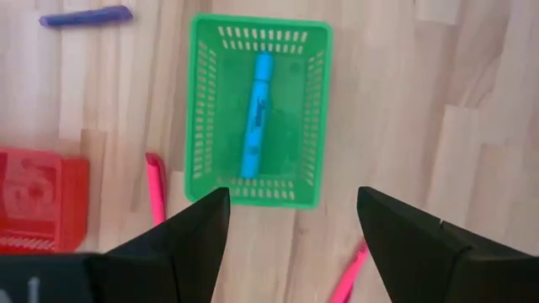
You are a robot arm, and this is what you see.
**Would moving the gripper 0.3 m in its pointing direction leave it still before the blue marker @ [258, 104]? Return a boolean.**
False

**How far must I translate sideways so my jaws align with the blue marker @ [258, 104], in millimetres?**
left by 23

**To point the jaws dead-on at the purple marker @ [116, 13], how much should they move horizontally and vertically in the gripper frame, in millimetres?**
left by 161 / up by 94

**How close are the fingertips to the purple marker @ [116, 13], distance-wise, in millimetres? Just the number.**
270

